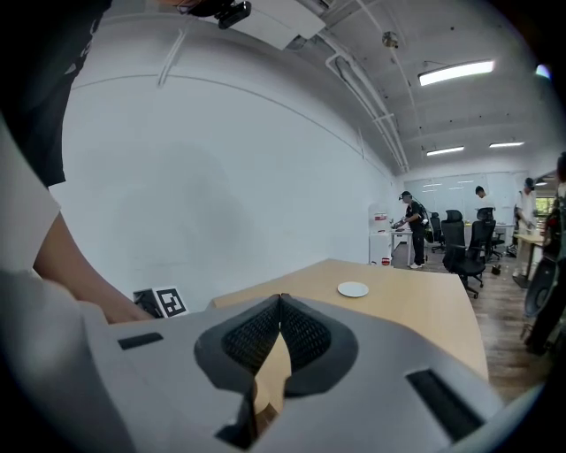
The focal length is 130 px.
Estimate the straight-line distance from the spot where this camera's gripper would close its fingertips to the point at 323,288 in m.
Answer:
0.620

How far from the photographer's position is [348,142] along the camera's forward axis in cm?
151.7

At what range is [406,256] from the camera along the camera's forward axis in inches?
95.58

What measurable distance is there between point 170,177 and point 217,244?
39.4cm

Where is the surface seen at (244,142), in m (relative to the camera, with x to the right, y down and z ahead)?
(-0.235, -0.505, 0.710)

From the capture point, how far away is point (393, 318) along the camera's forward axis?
32.3 cm

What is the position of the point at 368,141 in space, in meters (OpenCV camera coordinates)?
(1.613, -1.615, 2.042)

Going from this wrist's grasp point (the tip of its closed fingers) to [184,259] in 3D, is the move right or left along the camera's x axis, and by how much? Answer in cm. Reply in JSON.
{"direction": "left", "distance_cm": 44.8}

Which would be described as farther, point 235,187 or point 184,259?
point 235,187

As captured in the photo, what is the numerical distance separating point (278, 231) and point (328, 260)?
53.5 cm

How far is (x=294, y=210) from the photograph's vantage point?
0.914 meters

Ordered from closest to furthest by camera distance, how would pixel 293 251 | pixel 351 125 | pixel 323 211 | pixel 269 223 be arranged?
pixel 269 223, pixel 293 251, pixel 323 211, pixel 351 125

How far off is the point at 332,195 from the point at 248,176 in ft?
2.651

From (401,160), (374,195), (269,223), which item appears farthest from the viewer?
(401,160)

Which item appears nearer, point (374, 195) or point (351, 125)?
point (351, 125)

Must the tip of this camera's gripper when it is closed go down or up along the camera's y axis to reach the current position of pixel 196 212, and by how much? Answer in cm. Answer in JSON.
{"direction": "up", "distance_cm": 11.4}

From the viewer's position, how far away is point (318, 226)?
106.5 cm

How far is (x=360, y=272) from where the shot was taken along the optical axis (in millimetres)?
757

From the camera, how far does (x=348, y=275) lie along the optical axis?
0.737m

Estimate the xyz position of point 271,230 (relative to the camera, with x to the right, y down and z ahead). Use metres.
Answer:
(-0.076, 0.028, 0.803)

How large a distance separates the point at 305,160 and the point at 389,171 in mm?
3467

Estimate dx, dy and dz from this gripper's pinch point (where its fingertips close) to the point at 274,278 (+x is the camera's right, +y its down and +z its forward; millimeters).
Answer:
(-50, 277, 700)

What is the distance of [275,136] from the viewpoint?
33.06 inches

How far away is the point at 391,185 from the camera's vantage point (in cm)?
292.1

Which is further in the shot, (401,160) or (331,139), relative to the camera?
(401,160)

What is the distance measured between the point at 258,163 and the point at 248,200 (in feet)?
0.817

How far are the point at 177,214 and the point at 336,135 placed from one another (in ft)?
5.610
